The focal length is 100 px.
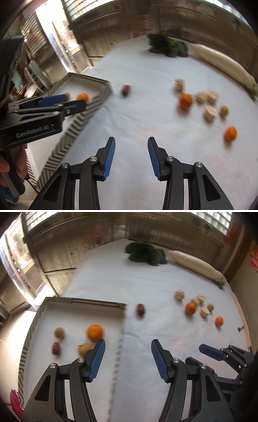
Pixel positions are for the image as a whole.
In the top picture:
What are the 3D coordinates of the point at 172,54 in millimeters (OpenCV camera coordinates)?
(153, -217, 287)

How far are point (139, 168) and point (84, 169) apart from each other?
0.350ft

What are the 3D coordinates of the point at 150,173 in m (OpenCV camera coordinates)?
(0.034, 0.093, 0.137)

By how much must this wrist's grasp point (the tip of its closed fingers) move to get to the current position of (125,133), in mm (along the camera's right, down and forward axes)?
(-8, -3, 52)

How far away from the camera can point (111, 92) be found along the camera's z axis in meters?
0.23

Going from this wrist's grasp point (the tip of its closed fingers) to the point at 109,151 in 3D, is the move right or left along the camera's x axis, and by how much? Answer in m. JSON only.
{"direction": "left", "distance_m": 0.021}

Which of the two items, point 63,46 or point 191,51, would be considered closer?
point 191,51

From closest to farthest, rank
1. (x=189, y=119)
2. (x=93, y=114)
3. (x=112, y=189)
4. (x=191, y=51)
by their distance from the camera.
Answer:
(x=112, y=189)
(x=189, y=119)
(x=93, y=114)
(x=191, y=51)

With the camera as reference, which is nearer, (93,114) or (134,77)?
(93,114)

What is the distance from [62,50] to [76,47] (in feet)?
1.01

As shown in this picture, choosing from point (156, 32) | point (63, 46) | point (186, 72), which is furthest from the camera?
point (63, 46)

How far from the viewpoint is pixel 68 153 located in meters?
0.17

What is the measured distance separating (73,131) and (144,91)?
17.8 cm

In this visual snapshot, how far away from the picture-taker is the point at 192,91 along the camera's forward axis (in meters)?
0.20

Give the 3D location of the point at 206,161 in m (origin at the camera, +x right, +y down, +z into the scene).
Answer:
(0.136, 0.082, 0.122)

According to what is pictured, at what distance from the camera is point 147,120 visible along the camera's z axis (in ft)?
0.61

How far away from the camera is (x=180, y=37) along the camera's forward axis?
1.223 ft

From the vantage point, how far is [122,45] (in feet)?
1.40

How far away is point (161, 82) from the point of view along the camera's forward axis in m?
0.23

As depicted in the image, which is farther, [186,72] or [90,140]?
[186,72]

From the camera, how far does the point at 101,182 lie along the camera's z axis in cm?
13.8

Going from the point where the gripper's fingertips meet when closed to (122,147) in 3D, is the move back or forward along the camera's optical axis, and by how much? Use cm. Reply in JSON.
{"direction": "forward", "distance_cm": 3.9}

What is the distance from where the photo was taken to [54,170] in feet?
0.49

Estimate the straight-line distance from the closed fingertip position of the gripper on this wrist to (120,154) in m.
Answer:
0.05

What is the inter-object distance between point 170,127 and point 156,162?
10.9 centimetres

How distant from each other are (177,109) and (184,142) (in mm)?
69

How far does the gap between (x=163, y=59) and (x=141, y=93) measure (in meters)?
0.18
